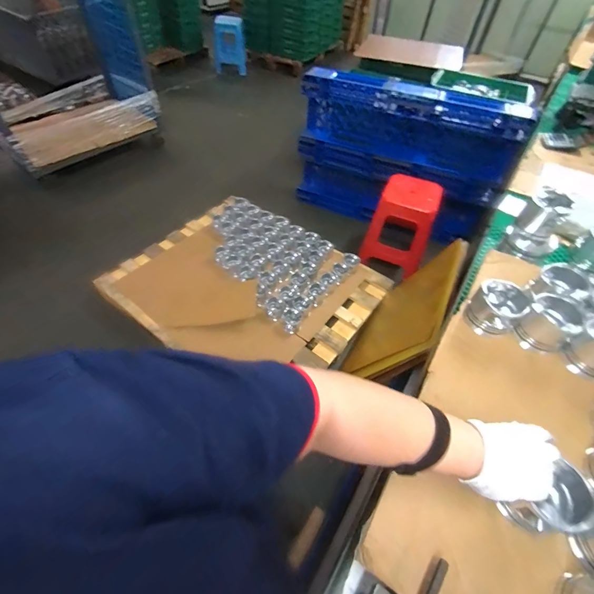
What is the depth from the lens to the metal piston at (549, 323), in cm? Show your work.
Edges: (568, 301), (525, 349)
Actual span across the line of sight ≈ 12.6 cm
Apparent span = √((568 - 525)² + (349 - 301)²) = 64 px
Focal length ≈ 320 px
Distance = focal length · actual span / apparent span = 320 · 12.6 / 64 = 63.0 cm
